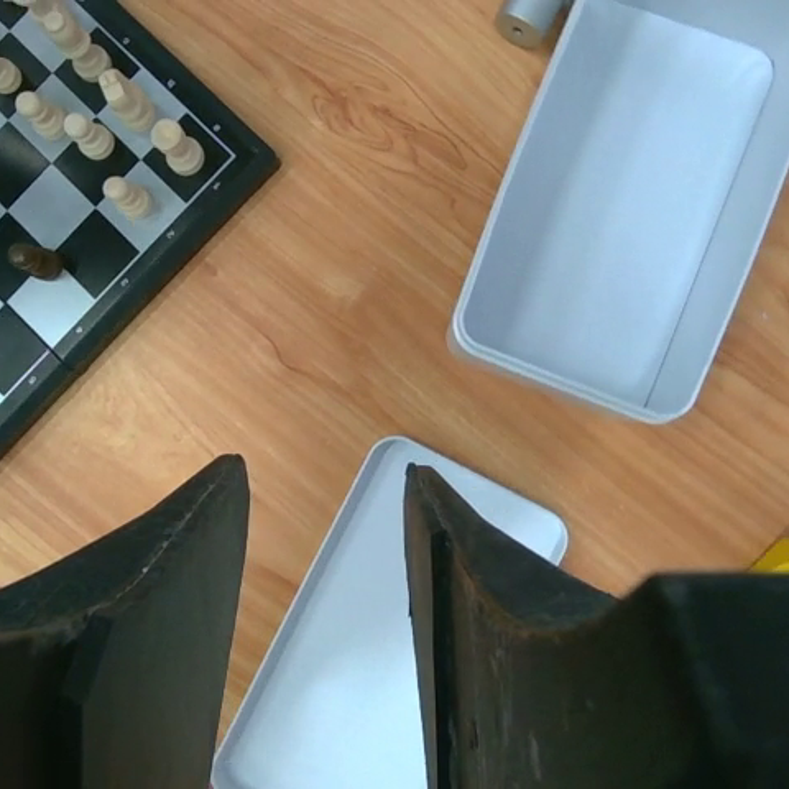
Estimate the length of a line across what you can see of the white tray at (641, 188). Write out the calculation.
Actual size ≈ 11.7 cm
Edges: (524, 128), (767, 221)
Size in the image = √((767 − 524)² + (221 − 128)²) = 260 px
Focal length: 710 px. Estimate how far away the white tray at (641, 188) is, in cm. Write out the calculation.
Depth = focal length × actual size / size in the image = 710 × 11.7 / 260 = 31.9 cm
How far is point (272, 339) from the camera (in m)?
0.346
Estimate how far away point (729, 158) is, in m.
0.330
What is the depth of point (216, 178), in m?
0.333
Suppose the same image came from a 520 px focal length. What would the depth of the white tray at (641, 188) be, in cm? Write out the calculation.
Depth = focal length × actual size / size in the image = 520 × 11.7 / 260 = 23.4 cm
